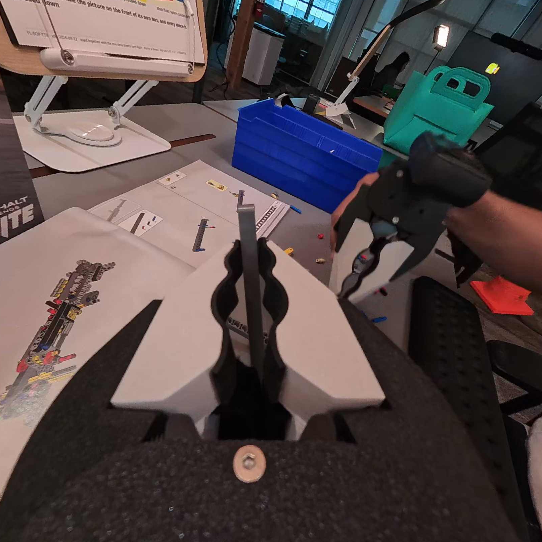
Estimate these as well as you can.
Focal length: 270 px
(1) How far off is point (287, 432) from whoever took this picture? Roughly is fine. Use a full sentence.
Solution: The range from the camera to point (287, 432) is 21 centimeters.
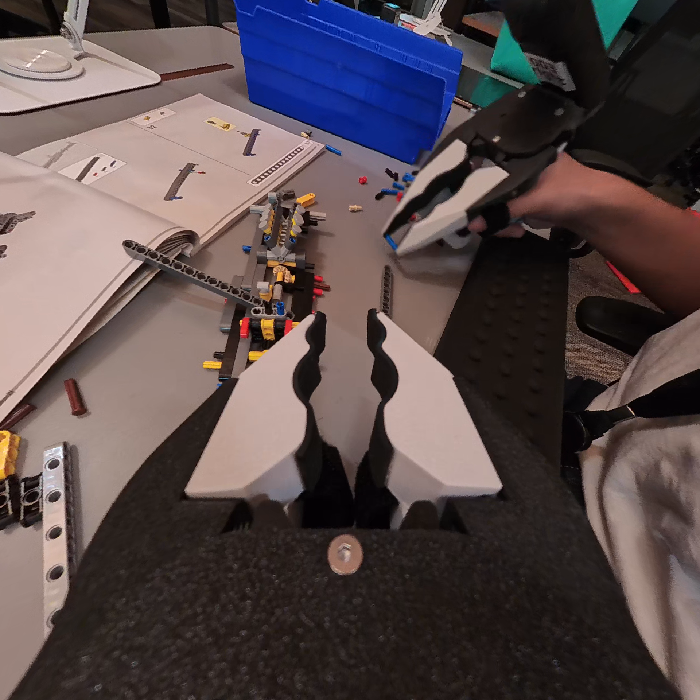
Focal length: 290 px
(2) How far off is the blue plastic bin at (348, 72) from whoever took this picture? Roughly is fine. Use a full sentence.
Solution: The range from the camera to the blue plastic bin at (348, 72) is 37 centimeters.
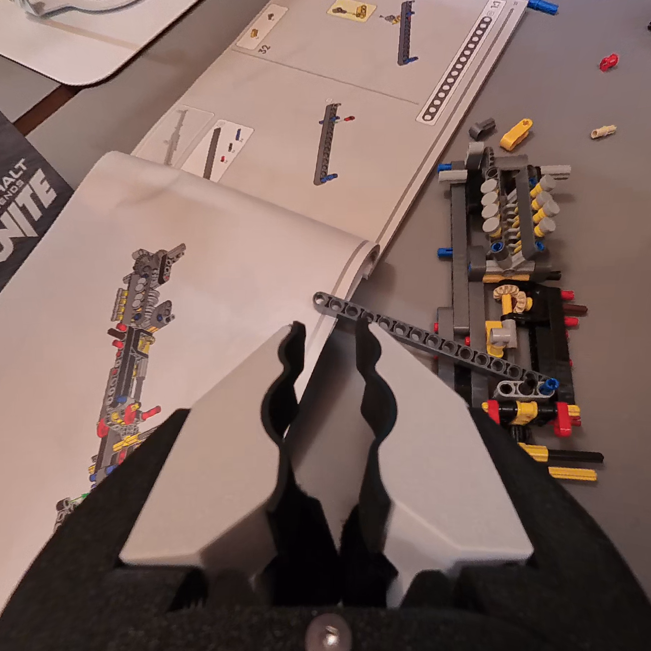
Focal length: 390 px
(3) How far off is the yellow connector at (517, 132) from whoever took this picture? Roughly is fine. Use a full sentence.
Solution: The range from the camera to the yellow connector at (517, 132) is 26 centimeters.
